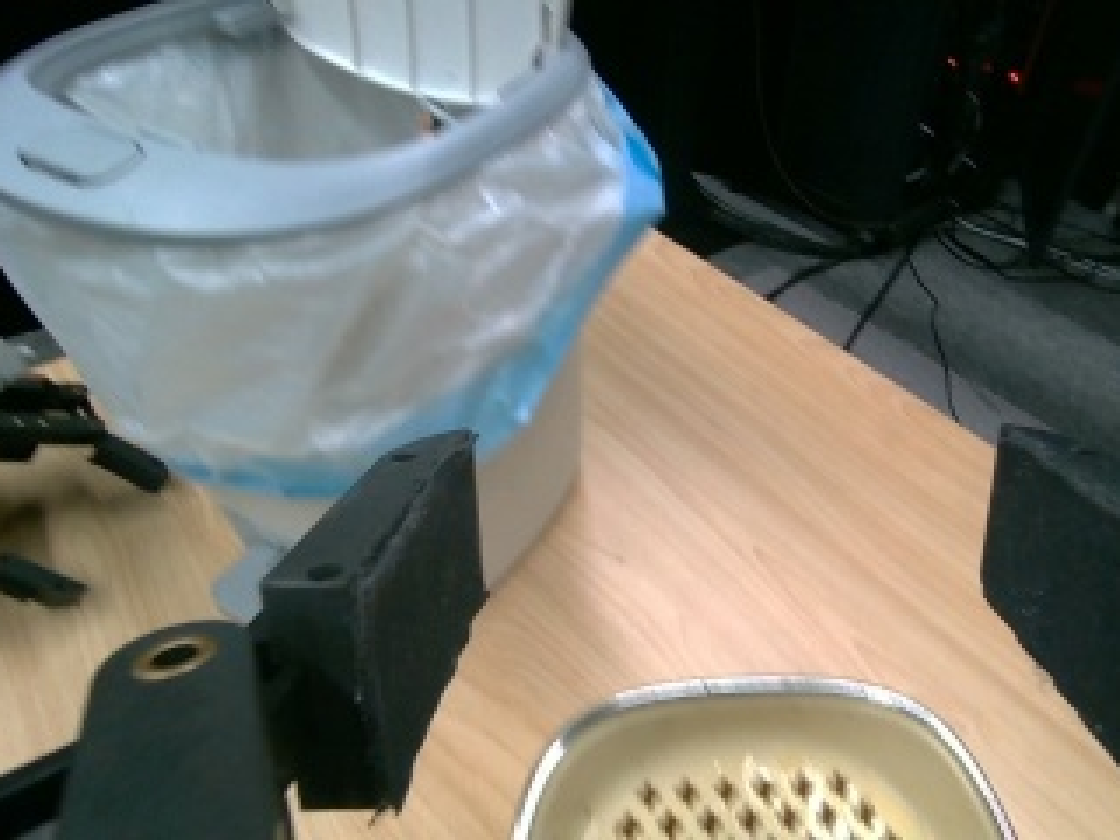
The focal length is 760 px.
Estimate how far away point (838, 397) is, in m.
0.531
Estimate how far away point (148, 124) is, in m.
0.308
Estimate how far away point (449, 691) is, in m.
0.369
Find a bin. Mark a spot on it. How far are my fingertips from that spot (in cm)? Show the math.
Where the fingertips would meet: pixel (727, 463), depth ≈ 11.2 cm
Bin: pixel (278, 264), depth ≈ 21.5 cm
Forward = object depth - fingertip depth = 21.5 - 11.2 = 10.3 cm
Right of the fingertips ≈ -11.9 cm
Down from the fingertips ≈ -5.1 cm
Total distance = √(forward² + right² + down²) = √(10.3² + (-11.9)² + (-5.1)²) = 16.5 cm
